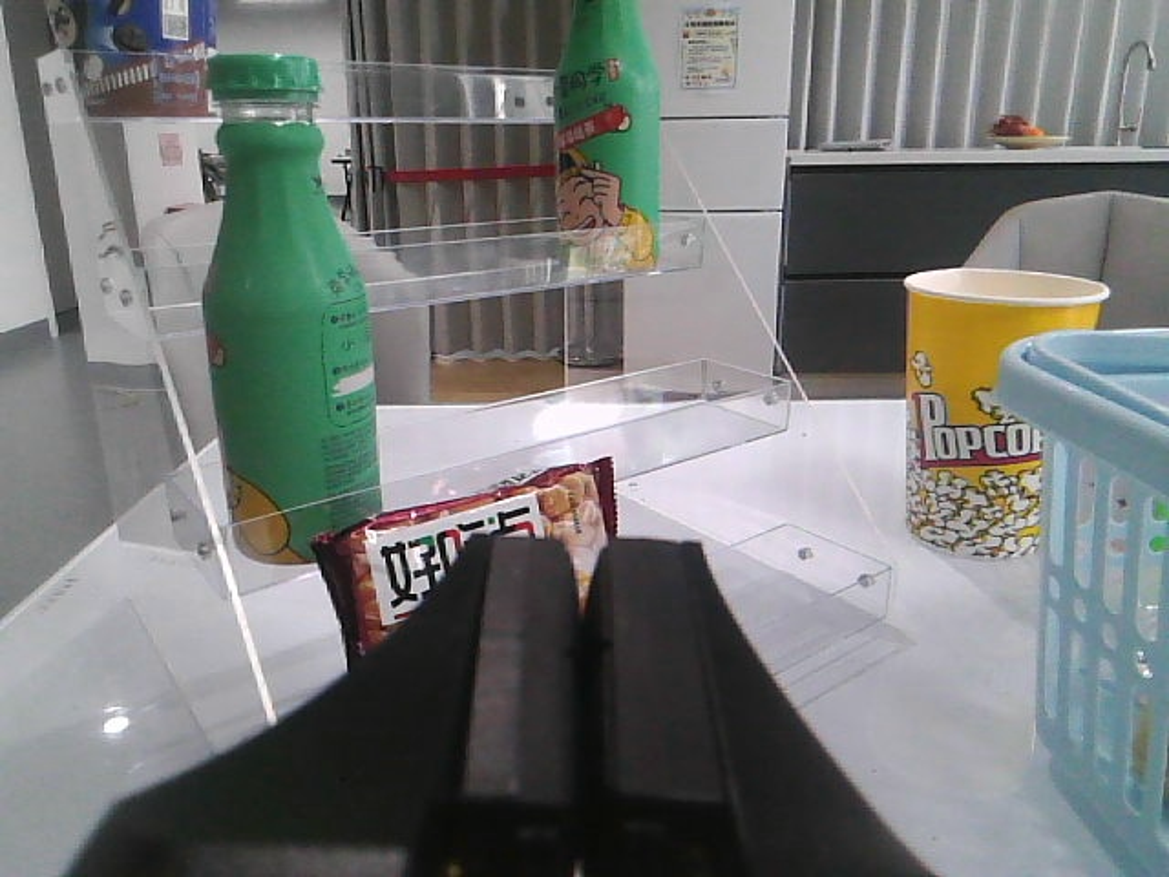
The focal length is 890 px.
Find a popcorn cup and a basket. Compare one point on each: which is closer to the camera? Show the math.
Popcorn cup: at (972, 461), depth ≈ 57.8 cm
Basket: at (1093, 388), depth ≈ 31.8 cm
Compare the depths: 31.8 < 57.8
Closer to the camera: basket
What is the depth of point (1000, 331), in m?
0.54
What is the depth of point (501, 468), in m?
0.43
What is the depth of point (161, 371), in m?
0.38
